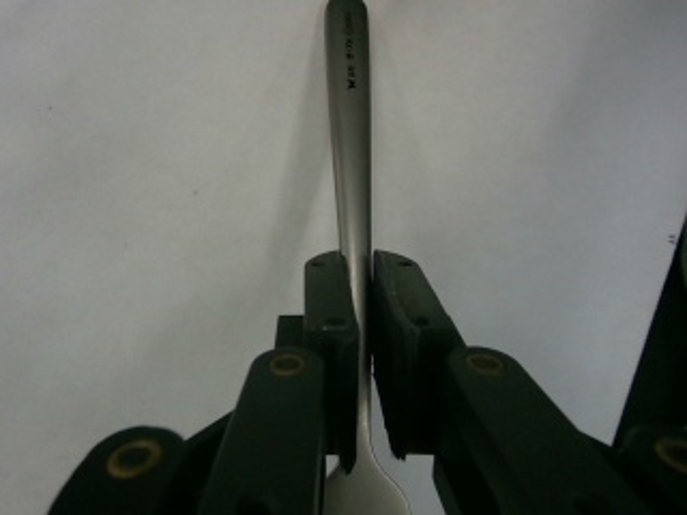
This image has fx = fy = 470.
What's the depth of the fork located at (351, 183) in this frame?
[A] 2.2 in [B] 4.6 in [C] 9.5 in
B

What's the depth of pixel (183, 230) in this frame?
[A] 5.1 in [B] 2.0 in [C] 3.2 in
A

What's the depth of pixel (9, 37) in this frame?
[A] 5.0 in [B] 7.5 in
A

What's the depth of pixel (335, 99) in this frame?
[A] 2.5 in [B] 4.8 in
B

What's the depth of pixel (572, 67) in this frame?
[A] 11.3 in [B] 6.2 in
B

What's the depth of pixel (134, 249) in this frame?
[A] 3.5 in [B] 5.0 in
B

